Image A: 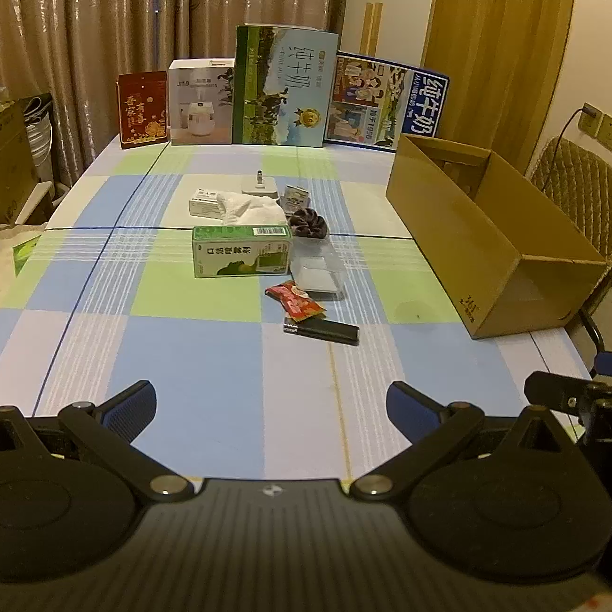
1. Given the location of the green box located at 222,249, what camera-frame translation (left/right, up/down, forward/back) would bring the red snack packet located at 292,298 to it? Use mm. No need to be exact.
79 left / 55 up / 13 forward
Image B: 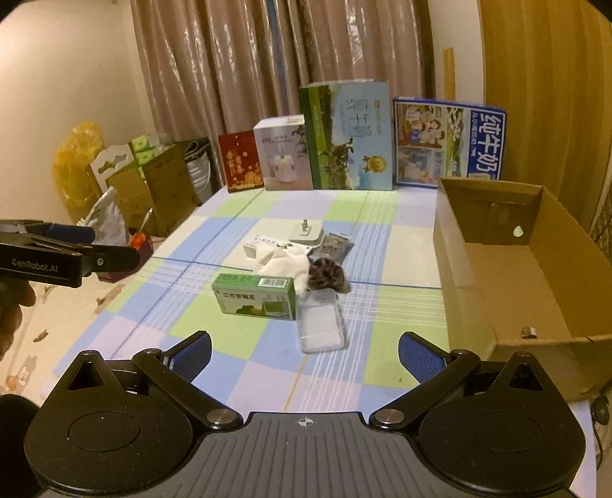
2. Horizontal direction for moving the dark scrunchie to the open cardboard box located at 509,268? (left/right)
right
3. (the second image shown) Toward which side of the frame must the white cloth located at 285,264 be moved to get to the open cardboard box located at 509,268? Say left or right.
right
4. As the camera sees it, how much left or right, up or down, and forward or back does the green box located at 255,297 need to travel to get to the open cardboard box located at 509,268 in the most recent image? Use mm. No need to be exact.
418 right / 38 up / 19 forward
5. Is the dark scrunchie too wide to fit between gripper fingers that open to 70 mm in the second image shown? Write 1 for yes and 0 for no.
0
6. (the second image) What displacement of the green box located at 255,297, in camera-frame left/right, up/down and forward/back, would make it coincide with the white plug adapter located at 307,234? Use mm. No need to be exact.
71 right / 97 up / 125 forward
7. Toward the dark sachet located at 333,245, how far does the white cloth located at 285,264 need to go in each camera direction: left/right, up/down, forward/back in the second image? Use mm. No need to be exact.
78 right / 33 up / 55 forward
